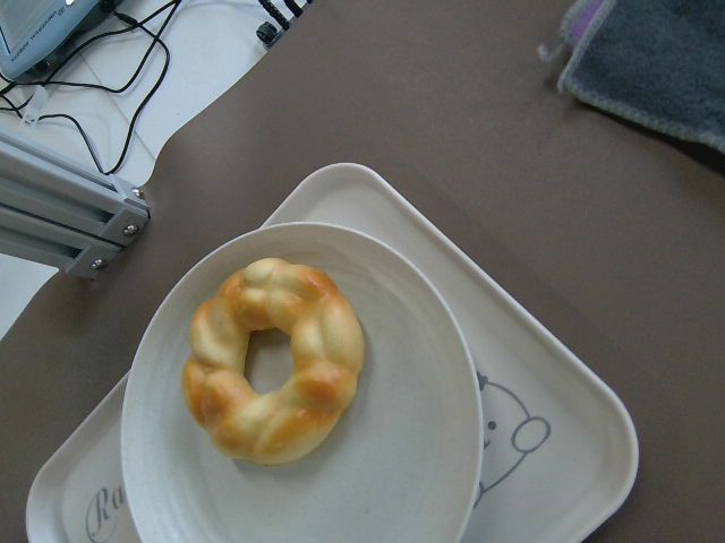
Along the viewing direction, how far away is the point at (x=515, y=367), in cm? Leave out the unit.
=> 24.0
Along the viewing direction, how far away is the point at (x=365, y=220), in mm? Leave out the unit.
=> 288
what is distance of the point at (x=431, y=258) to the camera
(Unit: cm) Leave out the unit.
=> 26.8
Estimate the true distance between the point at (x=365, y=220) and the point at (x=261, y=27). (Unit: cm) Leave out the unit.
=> 31.2
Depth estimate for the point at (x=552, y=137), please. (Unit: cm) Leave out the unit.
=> 26.1
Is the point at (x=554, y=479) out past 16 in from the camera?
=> no
